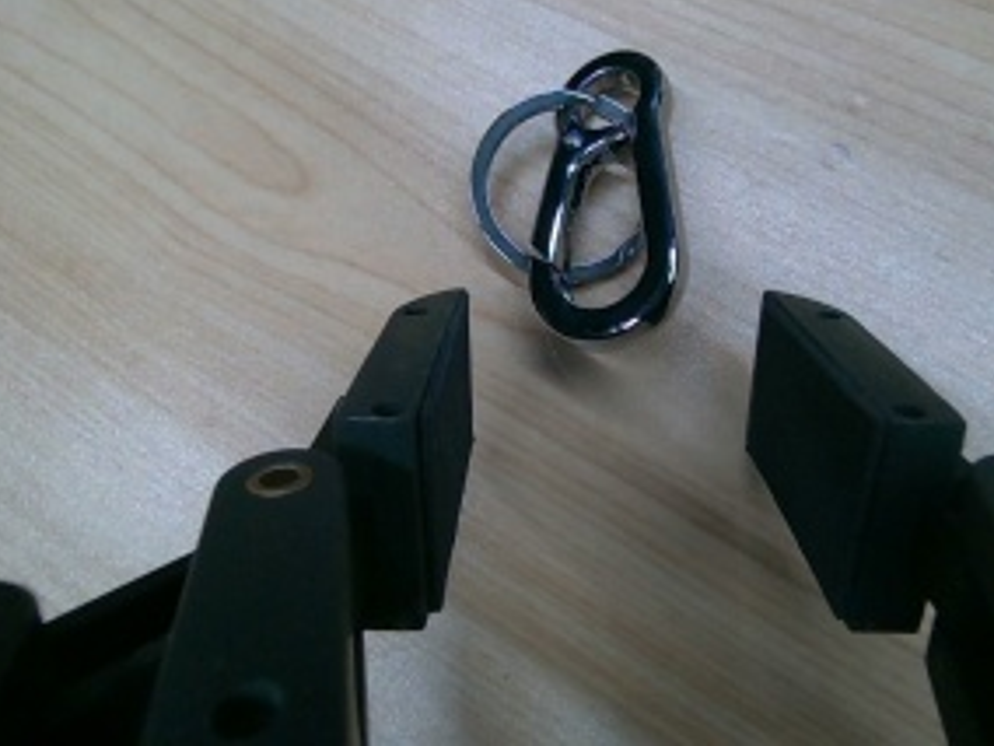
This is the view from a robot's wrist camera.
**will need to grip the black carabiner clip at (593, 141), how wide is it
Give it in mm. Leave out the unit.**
19

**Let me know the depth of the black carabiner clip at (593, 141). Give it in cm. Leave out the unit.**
11.1

